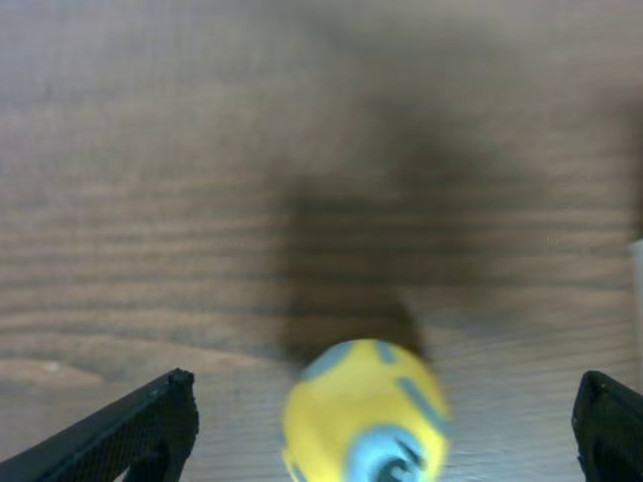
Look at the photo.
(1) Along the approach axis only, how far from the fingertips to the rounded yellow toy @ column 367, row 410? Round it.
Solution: 0.02m
